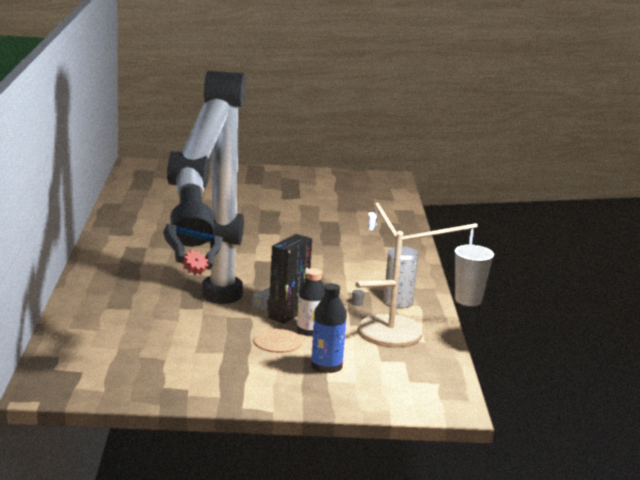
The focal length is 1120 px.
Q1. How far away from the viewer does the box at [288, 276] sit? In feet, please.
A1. It's roughly 7.5 feet from the lens.

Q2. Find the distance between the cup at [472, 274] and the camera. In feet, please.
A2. The cup at [472, 274] sits about 7.1 feet away.

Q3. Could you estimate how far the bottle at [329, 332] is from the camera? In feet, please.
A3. It's roughly 6.9 feet from the lens.

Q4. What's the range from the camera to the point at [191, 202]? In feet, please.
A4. Roughly 6.9 feet.

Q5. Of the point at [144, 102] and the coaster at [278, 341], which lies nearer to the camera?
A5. The coaster at [278, 341] is nearer.

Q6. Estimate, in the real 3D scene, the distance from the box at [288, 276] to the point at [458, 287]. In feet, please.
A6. Somewhere around 1.1 feet.

